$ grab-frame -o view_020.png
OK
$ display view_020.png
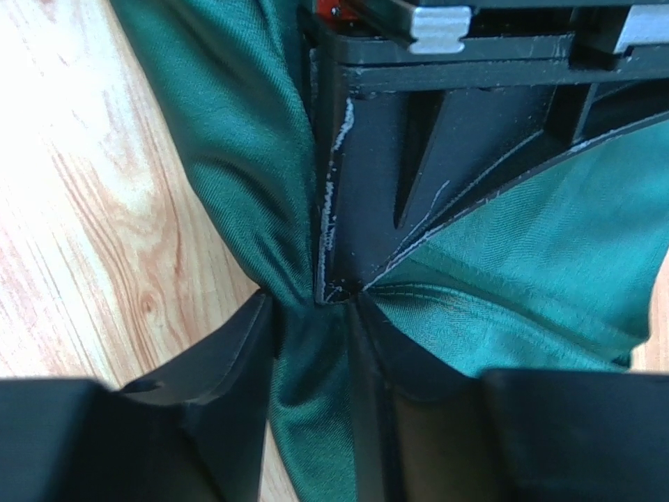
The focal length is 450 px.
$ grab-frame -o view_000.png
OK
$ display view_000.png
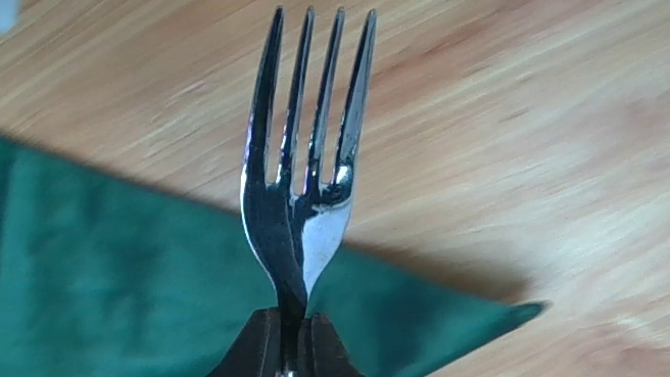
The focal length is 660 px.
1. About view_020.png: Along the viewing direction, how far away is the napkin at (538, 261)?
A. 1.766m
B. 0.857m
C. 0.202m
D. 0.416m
C
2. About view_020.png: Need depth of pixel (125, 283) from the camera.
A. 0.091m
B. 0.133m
B
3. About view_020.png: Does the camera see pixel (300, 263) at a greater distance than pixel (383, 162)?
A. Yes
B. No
A
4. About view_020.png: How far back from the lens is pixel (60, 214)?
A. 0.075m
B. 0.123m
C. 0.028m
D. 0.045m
B
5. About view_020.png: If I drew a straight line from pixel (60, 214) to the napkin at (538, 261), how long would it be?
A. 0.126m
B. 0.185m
B
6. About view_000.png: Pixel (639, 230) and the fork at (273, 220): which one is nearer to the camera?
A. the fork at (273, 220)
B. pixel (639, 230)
A
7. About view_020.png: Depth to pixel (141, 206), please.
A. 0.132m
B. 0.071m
A
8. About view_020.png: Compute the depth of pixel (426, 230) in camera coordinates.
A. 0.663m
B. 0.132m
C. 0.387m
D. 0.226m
B
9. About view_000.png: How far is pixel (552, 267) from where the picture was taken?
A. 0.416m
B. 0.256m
B
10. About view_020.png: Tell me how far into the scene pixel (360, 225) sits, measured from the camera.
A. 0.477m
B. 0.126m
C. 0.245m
B
